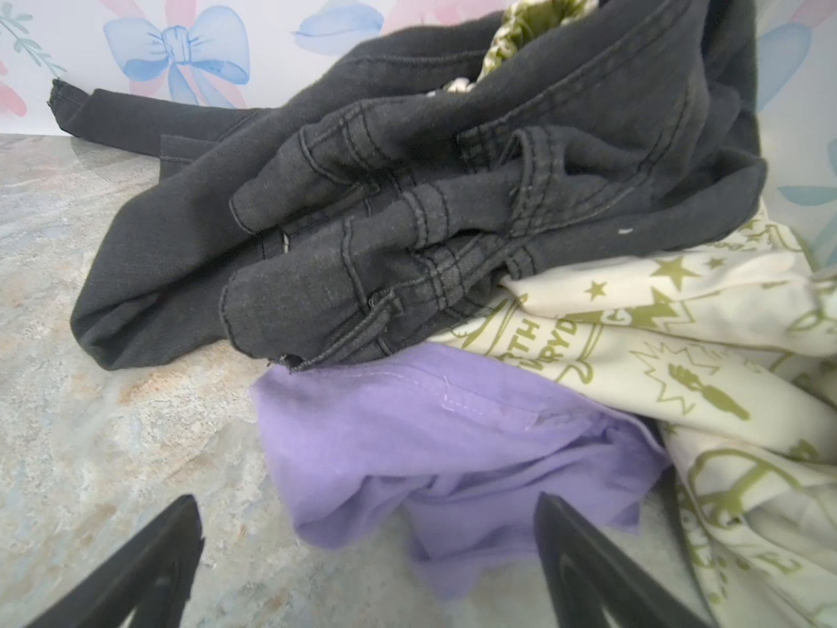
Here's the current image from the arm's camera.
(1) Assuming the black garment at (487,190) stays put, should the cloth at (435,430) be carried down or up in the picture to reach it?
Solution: Up.
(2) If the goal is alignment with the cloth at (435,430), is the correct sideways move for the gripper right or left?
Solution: Right.
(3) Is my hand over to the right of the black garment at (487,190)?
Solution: No.
